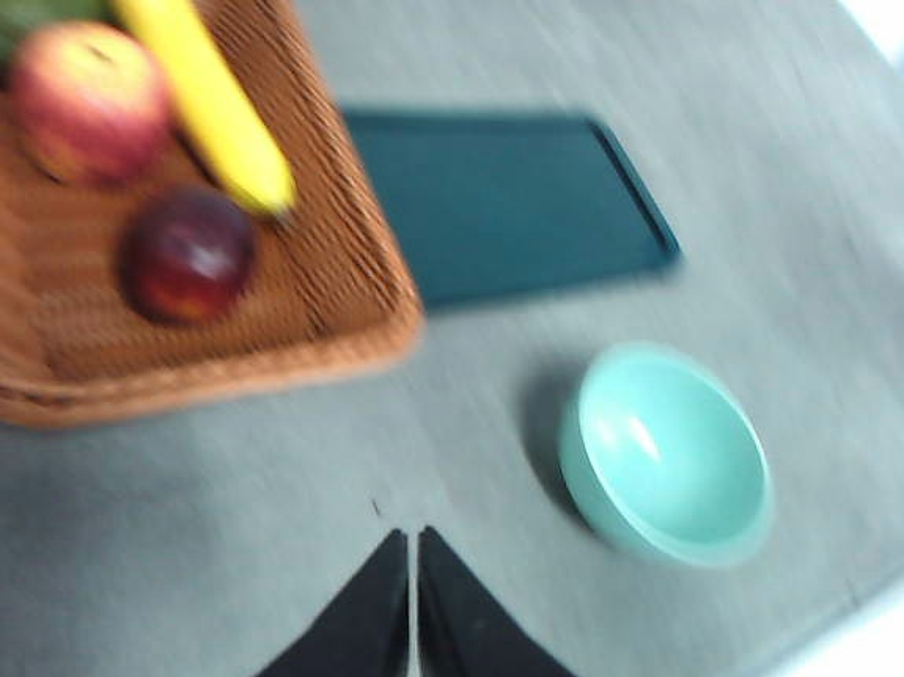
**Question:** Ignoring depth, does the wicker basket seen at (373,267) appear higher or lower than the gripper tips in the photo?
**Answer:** The wicker basket seen at (373,267) is higher in the photo.

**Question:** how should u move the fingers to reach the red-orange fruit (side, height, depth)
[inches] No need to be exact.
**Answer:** 6 inches to the left, 3 inches up and 9 inches forward from the fingertips.

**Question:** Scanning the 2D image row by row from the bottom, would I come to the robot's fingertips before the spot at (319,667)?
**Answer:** No.

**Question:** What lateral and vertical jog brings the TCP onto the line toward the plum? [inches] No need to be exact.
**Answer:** Shift 4 inches to the left and 0 inches up.

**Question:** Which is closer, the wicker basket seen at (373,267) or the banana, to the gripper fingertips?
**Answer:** It's the wicker basket that's closer.

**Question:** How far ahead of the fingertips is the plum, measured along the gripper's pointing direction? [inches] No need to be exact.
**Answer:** It's 8 inches.

